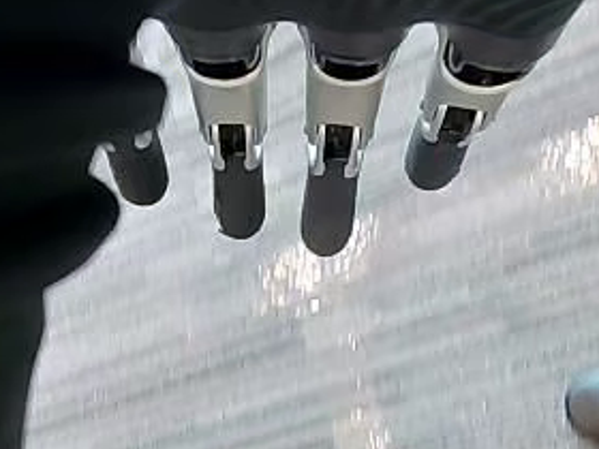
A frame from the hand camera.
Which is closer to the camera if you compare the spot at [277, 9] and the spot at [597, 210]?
spot at [277, 9]
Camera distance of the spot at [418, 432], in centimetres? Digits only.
58.6
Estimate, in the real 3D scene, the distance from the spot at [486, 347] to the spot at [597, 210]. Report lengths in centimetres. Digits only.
15.0
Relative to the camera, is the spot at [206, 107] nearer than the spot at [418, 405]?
yep
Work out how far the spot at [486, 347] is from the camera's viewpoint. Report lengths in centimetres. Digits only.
57.5
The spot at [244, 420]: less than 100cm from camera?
yep
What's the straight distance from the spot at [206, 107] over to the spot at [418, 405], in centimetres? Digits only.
50.9
